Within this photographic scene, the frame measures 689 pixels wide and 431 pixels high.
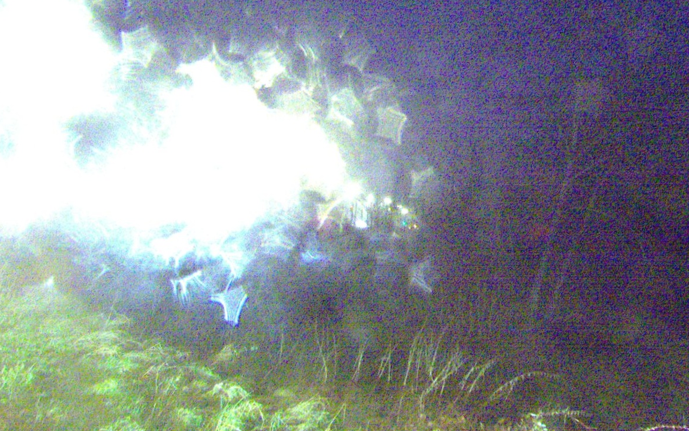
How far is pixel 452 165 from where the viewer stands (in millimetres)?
75230

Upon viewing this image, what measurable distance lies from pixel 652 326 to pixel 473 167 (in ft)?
161

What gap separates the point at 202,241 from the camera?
31235 mm

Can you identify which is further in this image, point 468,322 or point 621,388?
point 468,322

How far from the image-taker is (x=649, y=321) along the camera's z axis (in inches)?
1051

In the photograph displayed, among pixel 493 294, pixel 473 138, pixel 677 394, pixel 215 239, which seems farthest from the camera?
pixel 473 138

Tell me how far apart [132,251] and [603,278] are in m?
21.1

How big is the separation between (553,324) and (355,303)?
36.5ft

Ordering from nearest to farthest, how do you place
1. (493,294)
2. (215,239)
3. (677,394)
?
(677,394)
(493,294)
(215,239)

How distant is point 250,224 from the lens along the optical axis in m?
32.0

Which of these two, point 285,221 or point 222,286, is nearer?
point 222,286

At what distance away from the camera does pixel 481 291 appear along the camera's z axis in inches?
928

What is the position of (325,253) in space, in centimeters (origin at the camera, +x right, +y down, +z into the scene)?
(-97, 198, 3166)

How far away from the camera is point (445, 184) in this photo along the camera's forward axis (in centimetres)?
7512

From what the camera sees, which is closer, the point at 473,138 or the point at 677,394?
the point at 677,394

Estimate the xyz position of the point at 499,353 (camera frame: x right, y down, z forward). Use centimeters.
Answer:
(640, 548, 2330)

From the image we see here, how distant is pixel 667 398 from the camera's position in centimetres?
1966

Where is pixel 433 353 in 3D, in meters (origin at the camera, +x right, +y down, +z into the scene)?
(3.54, 5.26, 22.63)

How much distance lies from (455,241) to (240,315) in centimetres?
984

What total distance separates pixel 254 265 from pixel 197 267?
772cm

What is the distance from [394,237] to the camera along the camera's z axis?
1713 inches

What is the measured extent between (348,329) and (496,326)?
22.4ft

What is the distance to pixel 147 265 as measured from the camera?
71.9ft
